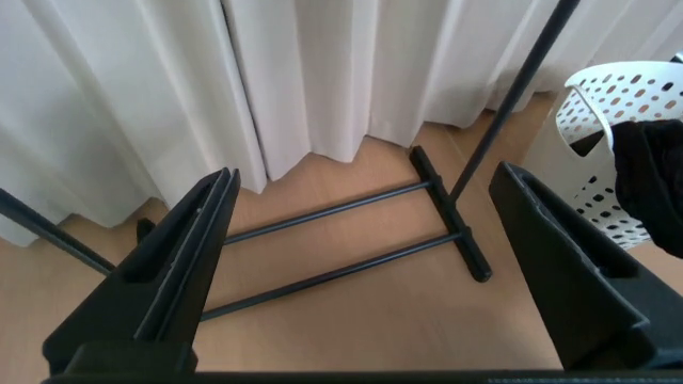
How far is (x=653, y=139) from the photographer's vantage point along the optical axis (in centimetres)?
60.8

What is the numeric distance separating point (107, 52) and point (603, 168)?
2.877 ft

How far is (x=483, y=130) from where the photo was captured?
1121mm

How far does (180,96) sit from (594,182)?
84.2 cm

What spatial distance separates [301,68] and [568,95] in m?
0.54

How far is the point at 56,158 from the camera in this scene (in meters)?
0.70

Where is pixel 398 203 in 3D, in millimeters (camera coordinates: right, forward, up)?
(166, 965, -28)

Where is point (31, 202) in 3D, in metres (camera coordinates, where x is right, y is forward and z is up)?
(-0.723, 0.814, -0.022)

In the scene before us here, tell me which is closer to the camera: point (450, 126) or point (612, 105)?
point (612, 105)

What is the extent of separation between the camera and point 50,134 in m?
0.65

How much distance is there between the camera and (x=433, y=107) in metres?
1.06

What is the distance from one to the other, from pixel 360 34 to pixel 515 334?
29.05 inches

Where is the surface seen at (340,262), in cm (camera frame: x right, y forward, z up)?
(0.7, 87.1, -17.5)

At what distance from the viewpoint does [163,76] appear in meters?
0.67

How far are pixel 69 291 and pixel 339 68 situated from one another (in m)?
0.82

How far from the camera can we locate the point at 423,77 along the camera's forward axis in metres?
0.82

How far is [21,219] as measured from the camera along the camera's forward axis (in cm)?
46.4

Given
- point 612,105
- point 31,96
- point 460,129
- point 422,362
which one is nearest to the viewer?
point 31,96

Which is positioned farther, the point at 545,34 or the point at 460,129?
the point at 460,129

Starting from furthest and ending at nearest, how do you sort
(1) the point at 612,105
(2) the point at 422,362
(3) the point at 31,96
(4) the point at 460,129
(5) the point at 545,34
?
(4) the point at 460,129
(1) the point at 612,105
(2) the point at 422,362
(3) the point at 31,96
(5) the point at 545,34

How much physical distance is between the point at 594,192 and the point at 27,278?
1.29m

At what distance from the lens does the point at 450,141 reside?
3.586 ft

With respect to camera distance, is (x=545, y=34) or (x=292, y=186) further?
(x=292, y=186)
